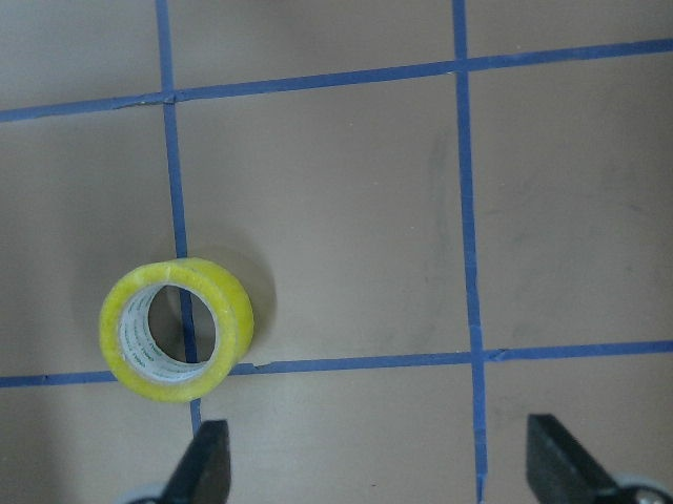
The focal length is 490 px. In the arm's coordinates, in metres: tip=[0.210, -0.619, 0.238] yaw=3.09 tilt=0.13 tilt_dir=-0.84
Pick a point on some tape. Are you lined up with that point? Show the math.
Tape: at (162, 378)
Going straight down, the gripper lands at: (384, 319)
Offset right in the picture: about -0.174 m
Offset up in the picture: about -0.040 m
Picture right, in the arm's axes = (cos(yaw), sin(yaw)) = (cos(3.09), sin(3.09)) = (-0.999, 0.052)
Picture up, in the arm's axes = (-sin(yaw), cos(yaw)) = (-0.052, -0.999)
Move = offset right * picture right + offset up * picture up = -0.174 * (-0.999, 0.052) + (-0.040) * (-0.052, -0.999) = (0.176, 0.031) m
Target = tip + move = (0.210, -0.619) + (0.176, 0.031) = (0.386, -0.588) m
Length of the move = sqrt(0.176^2 + 0.031^2) = 0.179 m
Lined up (within 0.02 m)? 0.179 >= 0.02, so no
